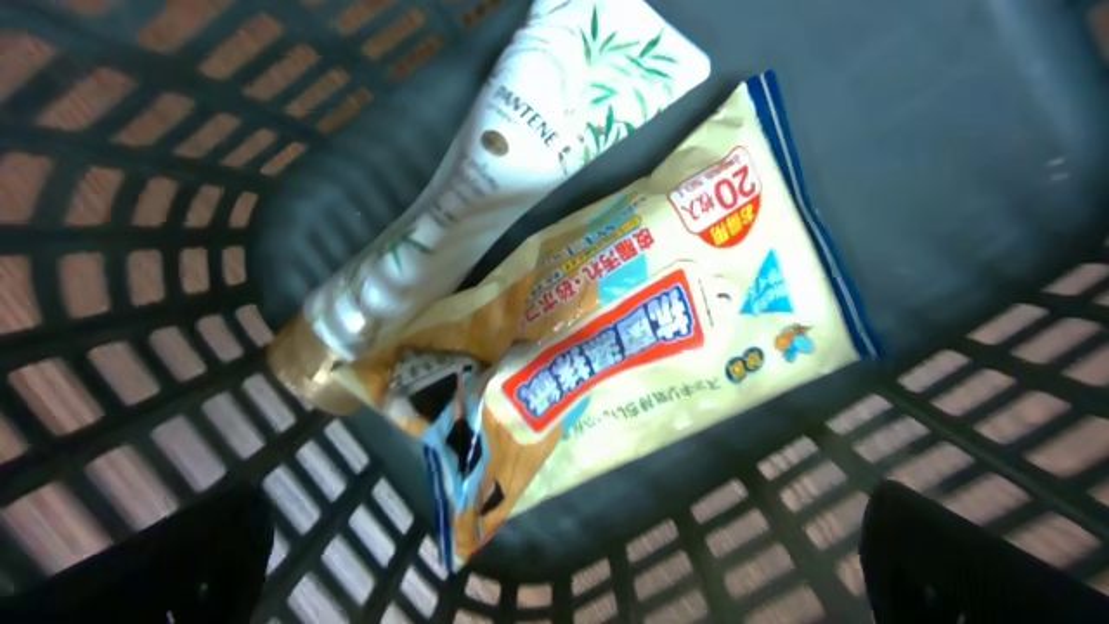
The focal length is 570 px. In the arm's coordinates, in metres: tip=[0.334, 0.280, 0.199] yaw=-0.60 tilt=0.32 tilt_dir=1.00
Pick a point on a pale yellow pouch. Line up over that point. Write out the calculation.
Pale yellow pouch: at (642, 330)
Where the gripper would land: (557, 350)
Gap right in the picture ≈ 0.035 m
Gap up in the picture ≈ 0.007 m
Picture right, in the arm's axes = (cos(yaw), sin(yaw)) = (cos(-0.60), sin(-0.60)) = (0.825, -0.565)
Picture up, in the arm's axes = (-sin(yaw), cos(yaw)) = (0.565, 0.825)
Move = gap right × picture right + gap up × picture up = 0.035 × (0.825, -0.565) + 0.007 × (0.565, 0.825) = (0.033, -0.014) m
Goal = tip + move = (0.334, 0.280) + (0.033, -0.014) = (0.367, 0.266) m
Length of the move = √(0.033² + (-0.014)²) = 0.036 m
Already lined up (within 0.02 m)? 0.036 ≥ 0.02, so no
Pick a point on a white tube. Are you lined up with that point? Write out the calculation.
White tube: at (503, 156)
Where the gripper would land: (557, 350)
Gap right in the picture ≈ -0.021 m
Gap up in the picture ≈ 0.075 m
Picture right, in the arm's axes = (cos(yaw), sin(yaw)) = (cos(-0.60), sin(-0.60)) = (0.825, -0.565)
Picture up, in the arm's axes = (-sin(yaw), cos(yaw)) = (0.565, 0.825)
Move = gap right × picture right + gap up × picture up = -0.021 × (0.825, -0.565) + 0.075 × (0.565, 0.825) = (0.025, 0.074) m
Goal = tip + move = (0.334, 0.280) + (0.025, 0.074) = (0.359, 0.354) m
Length of the move = √(0.025² + 0.074²) = 0.078 m
Lined up (within 0.02 m)? 0.078 ≥ 0.02, so no
